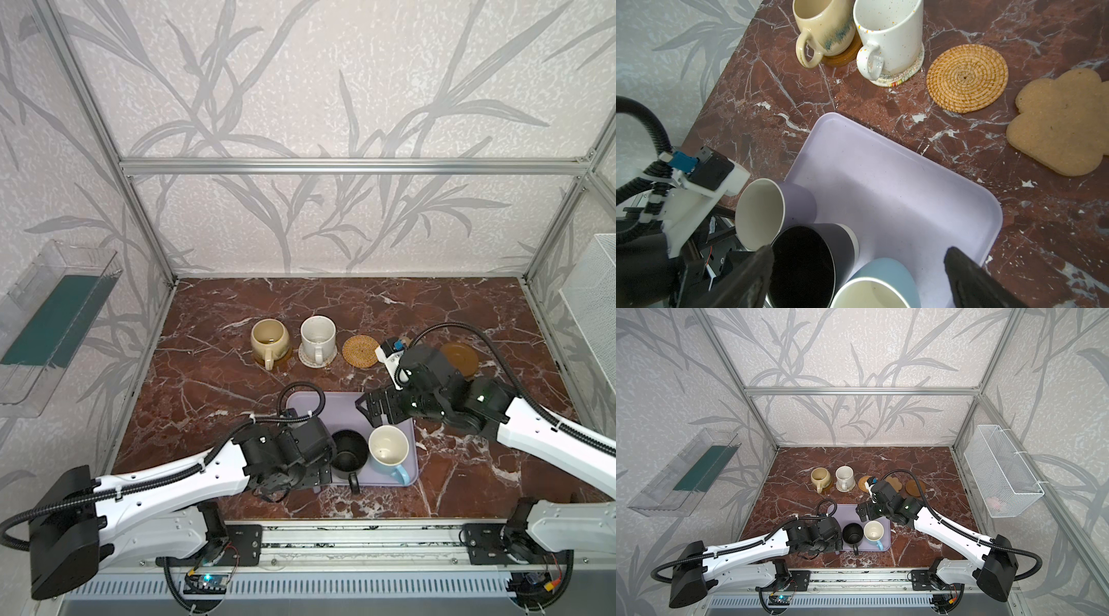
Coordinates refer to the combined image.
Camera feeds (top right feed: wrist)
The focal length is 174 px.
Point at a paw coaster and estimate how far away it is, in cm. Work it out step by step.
Location: (1059, 122)
Opposite edges: (1057, 78), (1057, 172)
Span in the image = 172 − 78 = 94 px
Physical span ≈ 11.4 cm
Distance from the camera = focal length × physical span ÷ span in the image = 174 × 11.4 ÷ 94 = 21.1 cm
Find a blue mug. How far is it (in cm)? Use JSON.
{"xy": [883, 269], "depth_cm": 17.8}
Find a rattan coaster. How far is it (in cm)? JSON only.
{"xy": [967, 78], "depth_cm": 26.1}
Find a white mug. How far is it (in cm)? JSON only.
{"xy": [891, 34], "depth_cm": 21.7}
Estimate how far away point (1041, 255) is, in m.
0.20
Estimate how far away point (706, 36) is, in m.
0.49
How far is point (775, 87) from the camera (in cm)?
40.7
